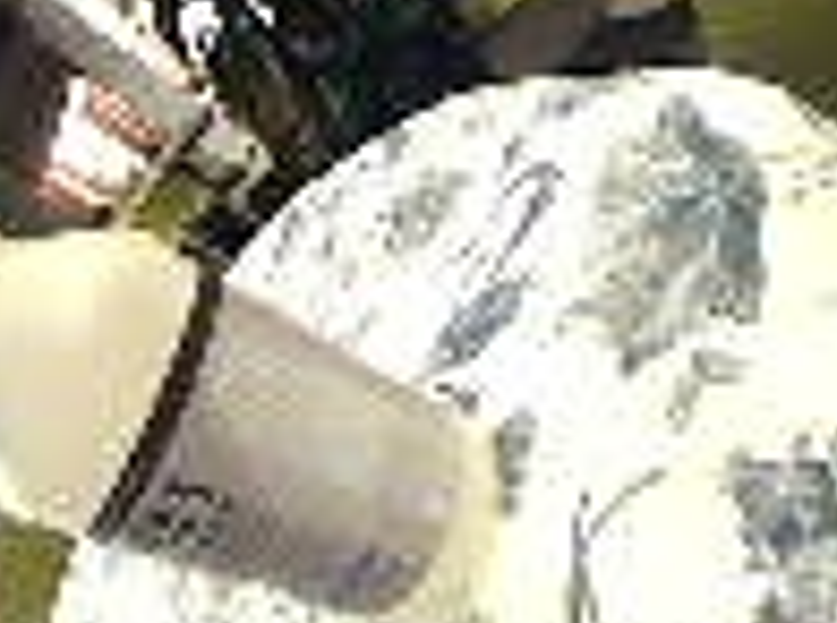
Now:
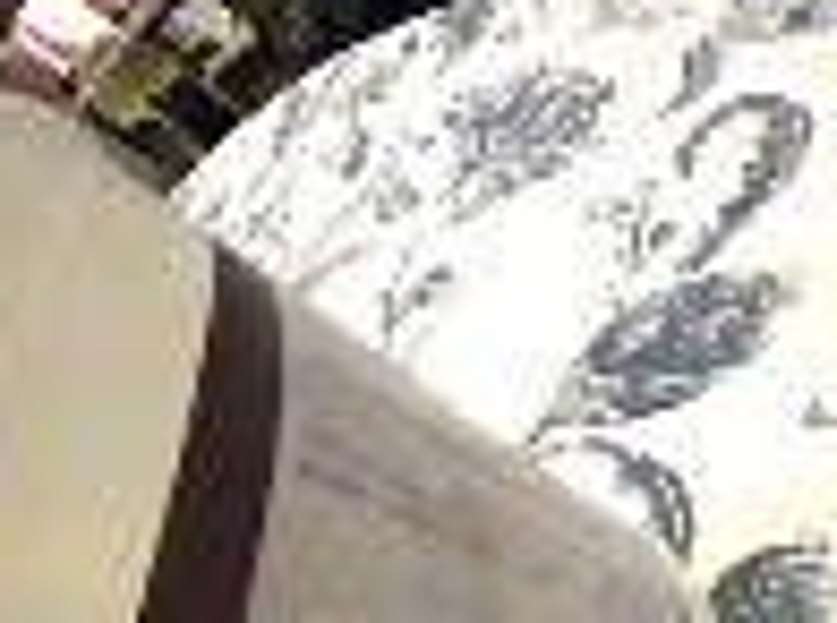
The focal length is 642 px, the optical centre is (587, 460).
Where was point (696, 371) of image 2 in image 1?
[487, 334]
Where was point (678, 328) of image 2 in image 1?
[481, 313]
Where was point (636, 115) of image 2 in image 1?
[476, 192]
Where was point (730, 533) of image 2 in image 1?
[495, 414]
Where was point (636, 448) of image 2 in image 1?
[456, 384]
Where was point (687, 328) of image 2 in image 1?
[485, 312]
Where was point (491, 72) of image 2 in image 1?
[405, 179]
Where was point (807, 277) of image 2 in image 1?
[544, 266]
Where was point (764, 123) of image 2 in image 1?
[537, 181]
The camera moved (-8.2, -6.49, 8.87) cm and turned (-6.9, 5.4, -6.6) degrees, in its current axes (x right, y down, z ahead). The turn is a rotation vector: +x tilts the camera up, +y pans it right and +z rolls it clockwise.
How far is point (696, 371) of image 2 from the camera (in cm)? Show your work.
In image 1: (487, 334)
Lens distortion: small
Without the rotation = (487, 334) rotated by (6.9, -5.4, 6.6) degrees = (440, 233)
Disparity in x = 440 − 696 = -256 px
Pixels from centre = 440 − 587 = -147 px
Depth = (focal length × move right − pixels from centre × move ahead) / disparity = (642 × (-8.2) − (-147) × 8.87) / (-256) = (-5264.4 − (-1303.89)) / (-256) = -3960.51 / (-256) = 15.5 cm
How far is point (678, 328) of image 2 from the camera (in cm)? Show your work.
In image 1: (481, 313)
Lens distortion: small
Without the rotation = (481, 313) rotated by (6.9, -5.4, 6.6) degrees = (436, 210)
Disparity in x = 436 − 678 = -242 px
Pixels from centre = 436 − 587 = -151 px
Depth = (focal length × move right − pixels from centre × move ahead) / disparity = (642 × (-8.2) − (-151) × 8.87) / (-242) = (-5264.4 − (-1339.37)) / (-242) = -3925.03 / (-242) = 16.2 cm
